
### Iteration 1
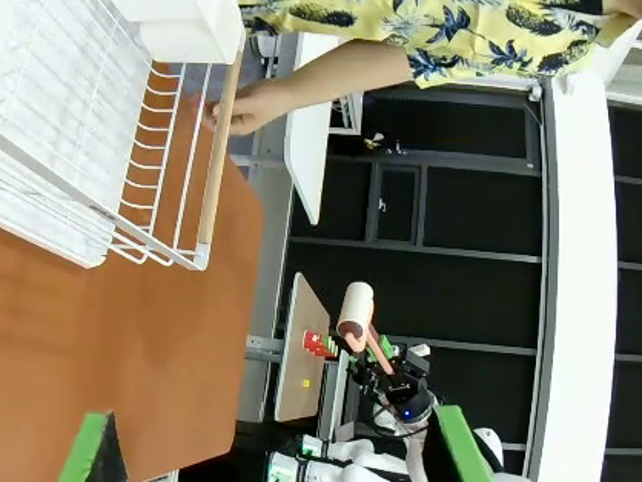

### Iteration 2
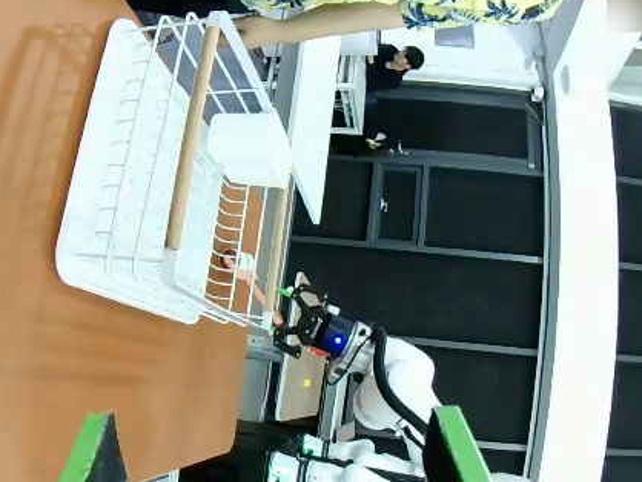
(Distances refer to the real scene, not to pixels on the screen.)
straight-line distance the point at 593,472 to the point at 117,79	386 centimetres
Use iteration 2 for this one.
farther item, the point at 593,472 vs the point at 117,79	the point at 593,472
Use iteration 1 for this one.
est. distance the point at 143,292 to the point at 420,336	335 centimetres
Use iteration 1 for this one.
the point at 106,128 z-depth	60 centimetres
